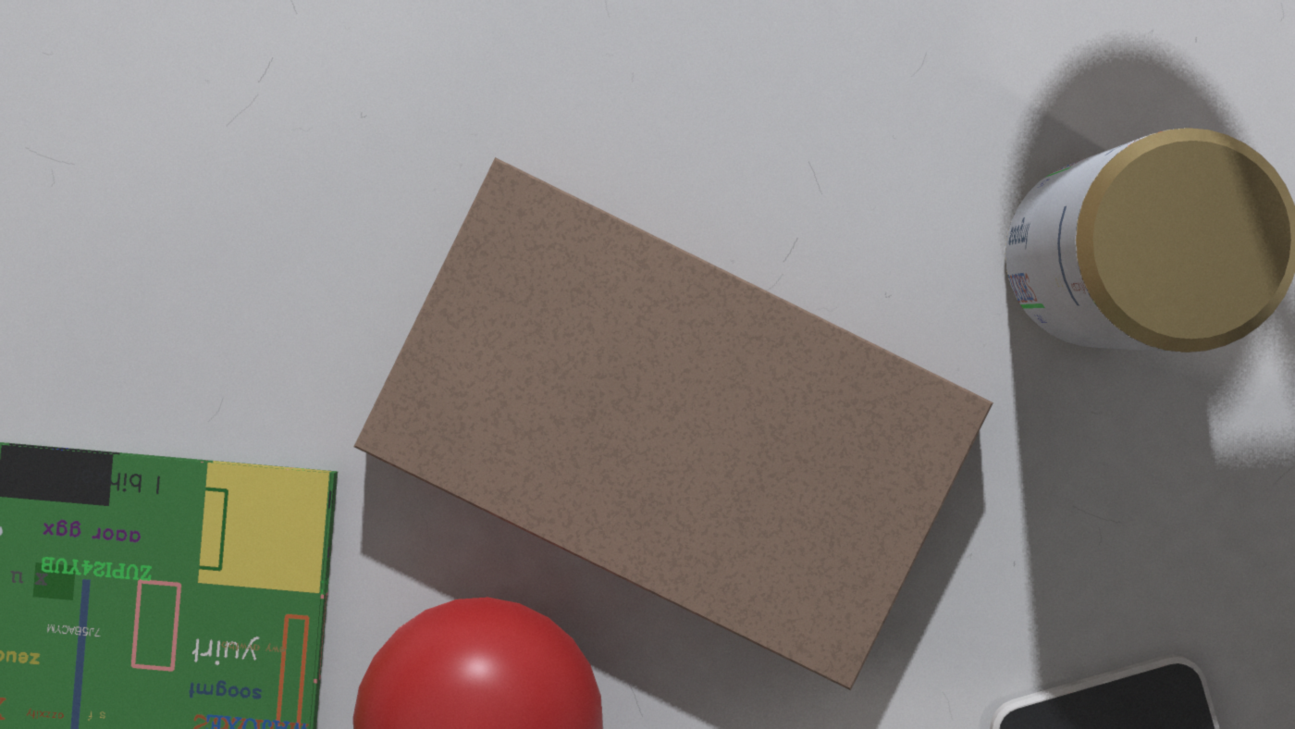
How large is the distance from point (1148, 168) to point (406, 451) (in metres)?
0.260

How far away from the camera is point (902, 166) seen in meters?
0.696

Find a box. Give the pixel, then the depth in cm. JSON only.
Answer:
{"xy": [672, 424], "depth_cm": 66.4}

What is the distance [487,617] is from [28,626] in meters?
0.171

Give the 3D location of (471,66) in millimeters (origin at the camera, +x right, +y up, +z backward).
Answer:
(-62, 105, -695)

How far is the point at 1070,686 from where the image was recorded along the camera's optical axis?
69.3 cm

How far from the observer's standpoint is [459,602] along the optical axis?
0.656 m

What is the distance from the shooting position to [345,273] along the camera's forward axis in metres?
0.696

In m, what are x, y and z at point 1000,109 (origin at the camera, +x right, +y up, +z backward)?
(0.125, 0.090, -0.695)

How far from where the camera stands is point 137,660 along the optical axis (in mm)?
689

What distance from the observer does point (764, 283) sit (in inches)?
27.42

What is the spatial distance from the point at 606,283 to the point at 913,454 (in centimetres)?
11.9

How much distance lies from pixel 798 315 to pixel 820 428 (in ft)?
0.129

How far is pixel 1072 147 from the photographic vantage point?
696 millimetres

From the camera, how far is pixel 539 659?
63.6 centimetres
